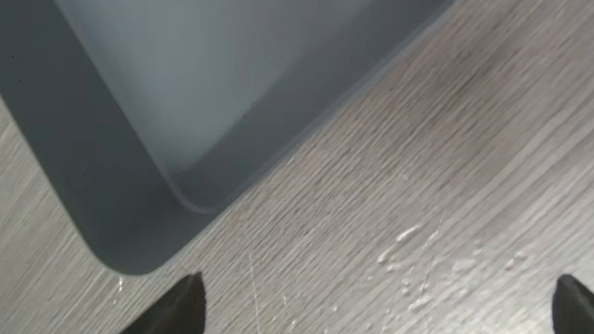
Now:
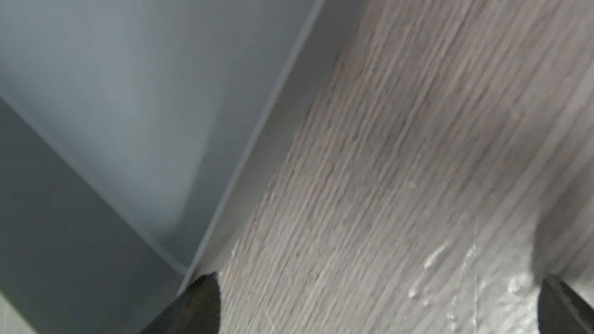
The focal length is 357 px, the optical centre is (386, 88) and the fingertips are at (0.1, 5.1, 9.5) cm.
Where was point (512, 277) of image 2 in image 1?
[457, 260]
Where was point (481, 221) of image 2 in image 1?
[447, 214]
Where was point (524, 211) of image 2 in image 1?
[478, 214]
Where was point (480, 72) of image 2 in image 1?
[475, 111]
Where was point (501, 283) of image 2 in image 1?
[448, 263]
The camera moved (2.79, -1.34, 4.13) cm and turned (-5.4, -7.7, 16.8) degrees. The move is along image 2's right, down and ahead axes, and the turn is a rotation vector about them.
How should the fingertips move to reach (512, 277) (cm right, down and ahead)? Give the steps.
Match in image 1: (457, 260)
Lens distortion: small
With the camera's turn undone = (457, 260) rotated by (5.4, 7.7, -16.8) degrees = (547, 193)
Shift in y = 193 - 277 = -84 px
Pixels from centre = 193 - 88 = 105 px
Depth = (focal length * move down - pixels from centre * move ahead) / shift = (357 * (-1.34) - 105 * 4.13) / (-84) = (-478.38 - 433.65) / (-84) = -912.03 / (-84) = 10.9 cm
Right of the camera ~ 3.9 cm
Down from the camera ~ 5.4 cm
Offset = (right, down, depth) - fingertips = (3.9, 5.4, 10.9) - (0.1, 5.1, 9.5) = (3.8, 0.3, 1.4) cm
Between the fingers? maybe
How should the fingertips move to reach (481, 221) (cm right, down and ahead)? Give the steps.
Match in image 1: (447, 214)
Lens distortion: small
With the camera's turn undone = (447, 214) rotated by (5.4, 7.7, -16.8) degrees = (525, 152)
Shift in y = 152 - 221 = -69 px
Pixels from centre = 152 - 88 = 64 px
Depth = (focal length * move down - pixels from centre * move ahead) / shift = (357 * (-1.34) - 64 * 4.13) / (-69) = (-478.38 - 264.32) / (-69) = -742.7 / (-69) = 10.8 cm
Right of the camera ~ 2.9 cm
Down from the camera ~ 3.8 cm
Offset = (right, down, depth) - fingertips = (2.9, 3.8, 10.8) - (0.1, 5.1, 9.5) = (2.8, -1.3, 1.3) cm
Between the fingers? no
